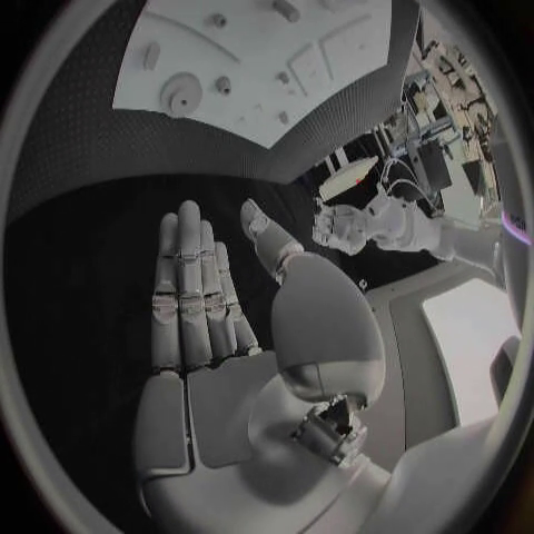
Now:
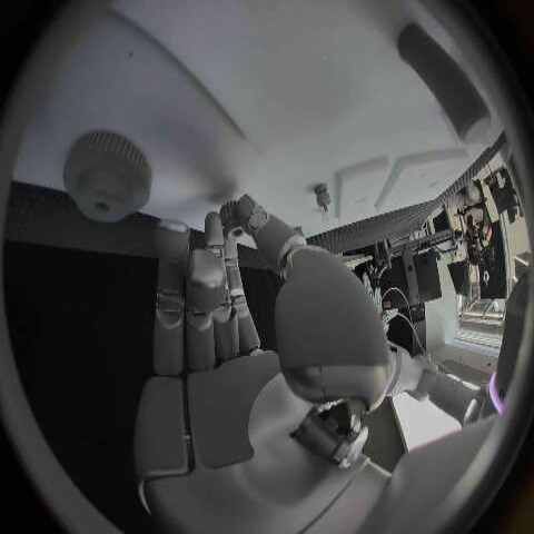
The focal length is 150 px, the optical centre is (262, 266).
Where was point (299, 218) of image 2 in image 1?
[280, 102]
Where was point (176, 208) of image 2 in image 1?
[208, 110]
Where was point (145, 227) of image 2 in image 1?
[188, 134]
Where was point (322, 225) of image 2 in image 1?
[300, 106]
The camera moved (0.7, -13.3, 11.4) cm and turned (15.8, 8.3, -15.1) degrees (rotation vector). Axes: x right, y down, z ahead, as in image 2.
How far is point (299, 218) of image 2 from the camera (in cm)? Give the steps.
In image 1: (280, 102)
Lens distortion: too large to triangulate
Depth ≈ 20.0 cm
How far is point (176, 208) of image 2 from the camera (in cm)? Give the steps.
In image 1: (208, 110)
Lens distortion: too large to triangulate
Depth ≈ 12.0 cm
